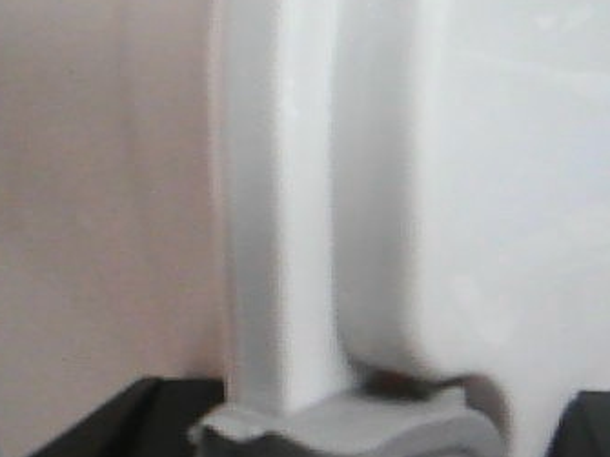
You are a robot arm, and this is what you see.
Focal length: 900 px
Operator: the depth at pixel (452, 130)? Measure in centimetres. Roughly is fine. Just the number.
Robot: 9
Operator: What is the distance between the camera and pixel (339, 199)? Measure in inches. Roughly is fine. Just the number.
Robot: 3
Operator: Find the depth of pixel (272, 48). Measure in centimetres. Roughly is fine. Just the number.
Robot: 8
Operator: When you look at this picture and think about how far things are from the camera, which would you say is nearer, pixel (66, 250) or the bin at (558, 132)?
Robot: bin at (558, 132)
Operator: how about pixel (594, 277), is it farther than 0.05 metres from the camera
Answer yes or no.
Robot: Yes
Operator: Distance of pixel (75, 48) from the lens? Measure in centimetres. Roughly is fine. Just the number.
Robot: 10
